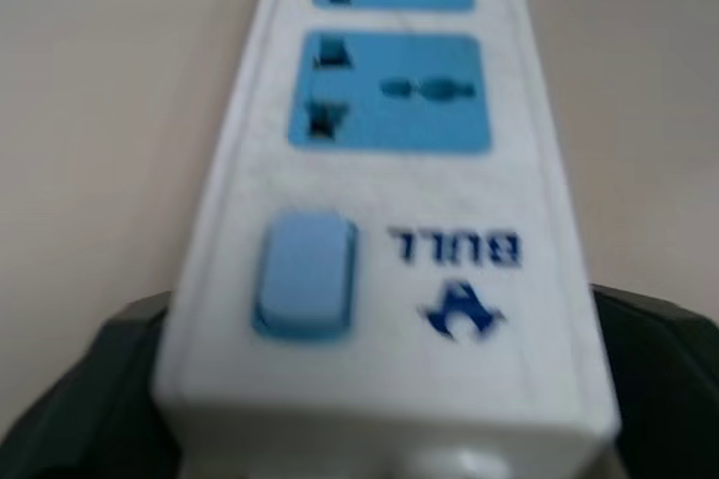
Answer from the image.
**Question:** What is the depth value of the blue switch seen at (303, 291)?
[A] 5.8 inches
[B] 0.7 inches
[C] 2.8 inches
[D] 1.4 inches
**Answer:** C

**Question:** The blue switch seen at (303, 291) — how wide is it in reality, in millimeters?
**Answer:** 11 millimeters

